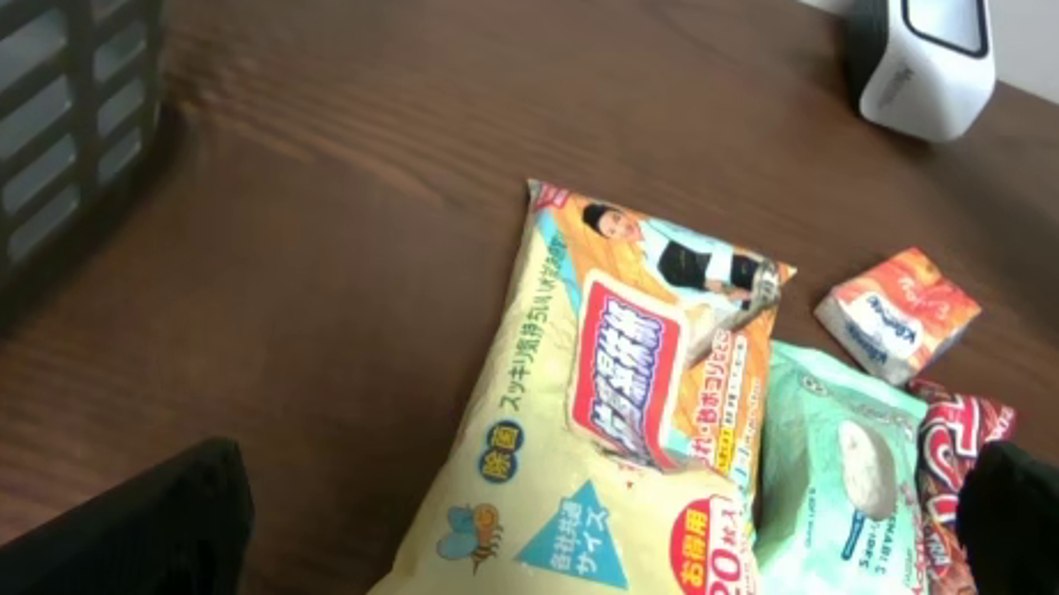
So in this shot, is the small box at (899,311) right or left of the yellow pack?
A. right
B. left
A
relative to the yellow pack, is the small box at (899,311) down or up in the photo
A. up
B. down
A
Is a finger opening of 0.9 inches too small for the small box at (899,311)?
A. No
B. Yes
B
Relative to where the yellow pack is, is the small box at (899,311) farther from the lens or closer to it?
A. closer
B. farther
B
